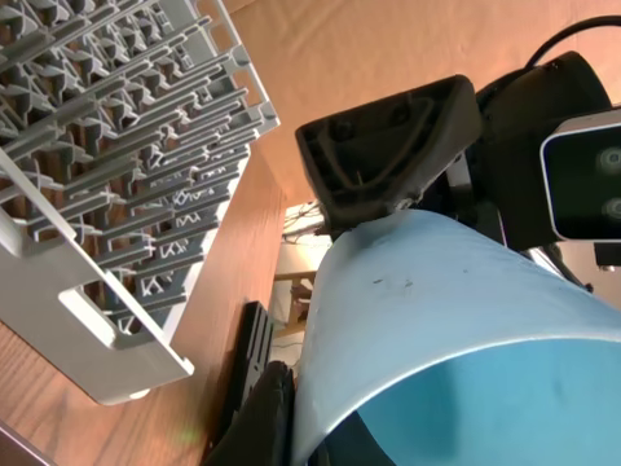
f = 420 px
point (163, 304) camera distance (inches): 14.0
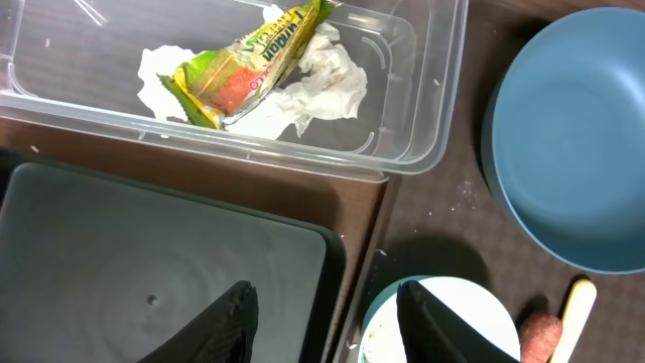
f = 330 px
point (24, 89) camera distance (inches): 9.9
